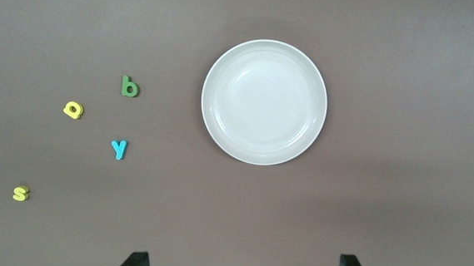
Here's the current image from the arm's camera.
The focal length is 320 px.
The gripper needs to line up with the plate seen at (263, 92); what side-to-side move does that take? Use a full sentence.
The left/right gap between the gripper fingers and the plate measures 6 millimetres right.

Moving forward 200 millimetres along where it's aimed, does the hand stay short of the plate?
yes

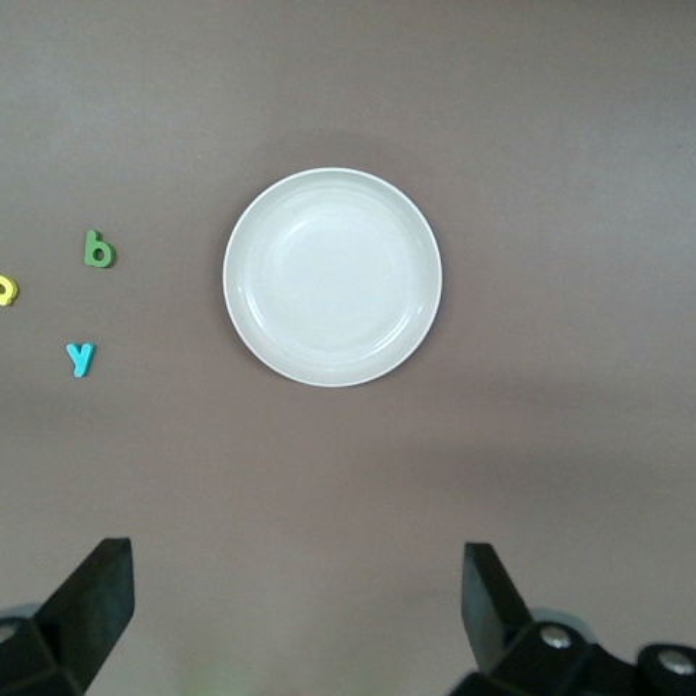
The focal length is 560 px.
The gripper needs to line up with the plate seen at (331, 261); what side-to-side move does that take? Use a full sentence.
The left/right gap between the gripper fingers and the plate measures 6 millimetres right.

Moving forward 300 millimetres along where it's aimed, does the hand stay short of the plate?
yes

